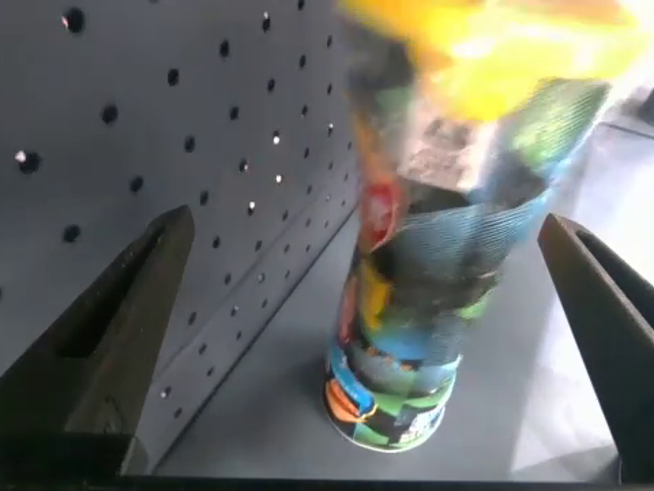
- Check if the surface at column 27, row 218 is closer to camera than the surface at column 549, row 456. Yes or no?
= Yes.
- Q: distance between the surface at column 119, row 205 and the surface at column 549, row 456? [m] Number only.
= 0.228
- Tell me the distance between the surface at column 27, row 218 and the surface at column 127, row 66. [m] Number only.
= 0.045
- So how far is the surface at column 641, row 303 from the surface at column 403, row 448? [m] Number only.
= 0.140
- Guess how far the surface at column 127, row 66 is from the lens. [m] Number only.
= 0.115
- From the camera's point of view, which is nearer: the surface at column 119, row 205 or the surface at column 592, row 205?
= surface at column 119, row 205
